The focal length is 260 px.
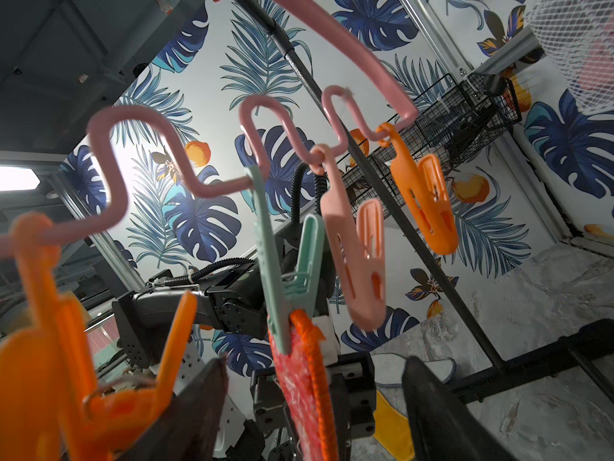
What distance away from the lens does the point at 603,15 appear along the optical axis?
0.18m

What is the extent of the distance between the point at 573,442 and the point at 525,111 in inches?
19.88

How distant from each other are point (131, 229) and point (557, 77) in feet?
3.38

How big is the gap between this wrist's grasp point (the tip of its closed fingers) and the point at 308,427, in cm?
4.1

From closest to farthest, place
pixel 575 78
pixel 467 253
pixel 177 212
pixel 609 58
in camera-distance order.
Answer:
1. pixel 609 58
2. pixel 575 78
3. pixel 467 253
4. pixel 177 212

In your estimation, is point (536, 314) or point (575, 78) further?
point (536, 314)

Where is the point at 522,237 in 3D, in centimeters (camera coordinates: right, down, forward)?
(53.2, 1.5, 61.5)

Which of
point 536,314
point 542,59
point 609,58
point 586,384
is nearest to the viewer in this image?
point 609,58

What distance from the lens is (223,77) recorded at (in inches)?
26.07

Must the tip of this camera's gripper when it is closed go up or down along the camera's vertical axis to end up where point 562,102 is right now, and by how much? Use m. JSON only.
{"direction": "up", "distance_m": 0.246}

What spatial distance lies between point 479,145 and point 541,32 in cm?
30.8

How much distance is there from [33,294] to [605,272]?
2.270 feet

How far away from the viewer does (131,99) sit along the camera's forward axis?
715 mm

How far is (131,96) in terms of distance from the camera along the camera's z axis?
0.71 meters

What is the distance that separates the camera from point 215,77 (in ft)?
2.19

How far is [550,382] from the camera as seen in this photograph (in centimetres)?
35.5

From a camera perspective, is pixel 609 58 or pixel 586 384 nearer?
pixel 609 58

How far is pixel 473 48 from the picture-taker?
495mm

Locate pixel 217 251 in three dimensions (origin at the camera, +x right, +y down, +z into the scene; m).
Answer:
(-0.257, 0.054, 0.755)

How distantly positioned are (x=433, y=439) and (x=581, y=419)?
406 mm

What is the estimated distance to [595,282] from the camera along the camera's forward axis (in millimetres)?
424

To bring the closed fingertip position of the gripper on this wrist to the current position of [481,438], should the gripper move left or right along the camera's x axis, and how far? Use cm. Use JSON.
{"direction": "right", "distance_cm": 3.6}

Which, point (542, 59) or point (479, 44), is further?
point (479, 44)

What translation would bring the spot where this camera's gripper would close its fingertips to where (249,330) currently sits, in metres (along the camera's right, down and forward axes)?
(-0.072, 0.062, 0.215)

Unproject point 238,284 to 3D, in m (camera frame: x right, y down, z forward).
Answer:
(-0.082, 0.060, 0.315)

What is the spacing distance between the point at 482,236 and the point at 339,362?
0.60 m

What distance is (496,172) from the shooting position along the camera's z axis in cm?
59.8
